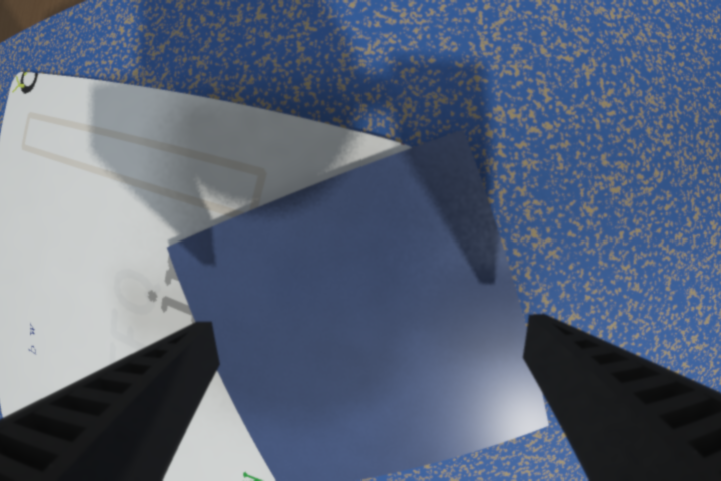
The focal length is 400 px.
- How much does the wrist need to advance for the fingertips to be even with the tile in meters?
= 0.027
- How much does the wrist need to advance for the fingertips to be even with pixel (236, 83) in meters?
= 0.046
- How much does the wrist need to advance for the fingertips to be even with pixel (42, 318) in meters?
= 0.043
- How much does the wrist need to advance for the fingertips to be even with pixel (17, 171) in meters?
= 0.054
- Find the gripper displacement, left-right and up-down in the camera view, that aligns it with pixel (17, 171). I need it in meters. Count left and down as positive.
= 0.173, -0.049
